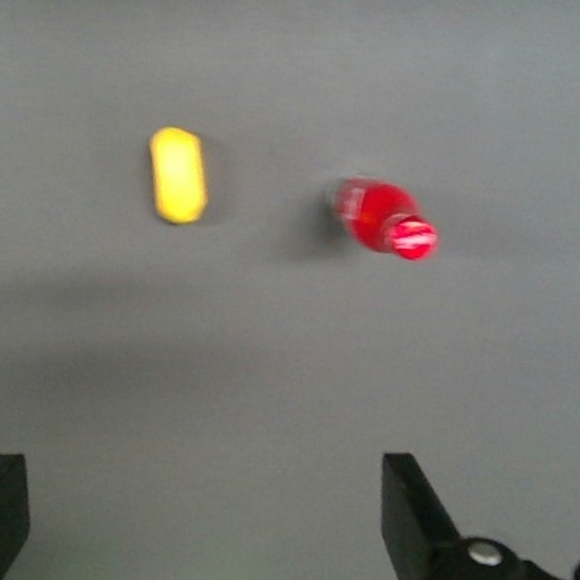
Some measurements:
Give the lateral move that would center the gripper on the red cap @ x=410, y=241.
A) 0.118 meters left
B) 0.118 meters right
B)
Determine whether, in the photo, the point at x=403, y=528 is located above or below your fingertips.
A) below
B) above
A)
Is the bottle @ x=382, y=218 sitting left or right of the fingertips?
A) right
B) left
A)
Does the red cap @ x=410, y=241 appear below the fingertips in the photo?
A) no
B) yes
A)
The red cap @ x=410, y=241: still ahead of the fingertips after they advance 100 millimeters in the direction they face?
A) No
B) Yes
B)
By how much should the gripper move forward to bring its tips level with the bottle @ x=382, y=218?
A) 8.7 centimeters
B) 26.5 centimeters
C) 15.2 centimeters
B)
